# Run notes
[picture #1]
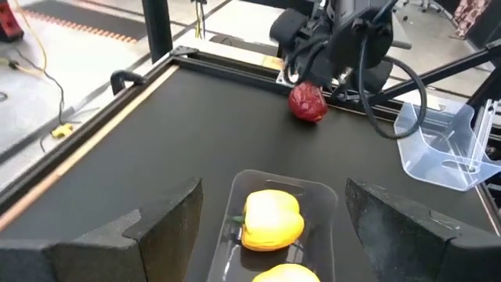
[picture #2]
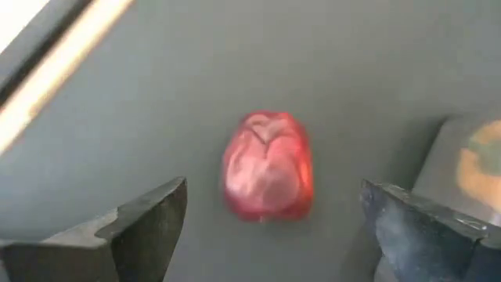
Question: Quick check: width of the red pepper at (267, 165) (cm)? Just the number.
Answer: 5.3

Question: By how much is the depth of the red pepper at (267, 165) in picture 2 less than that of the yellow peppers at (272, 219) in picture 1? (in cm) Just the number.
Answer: 16.6

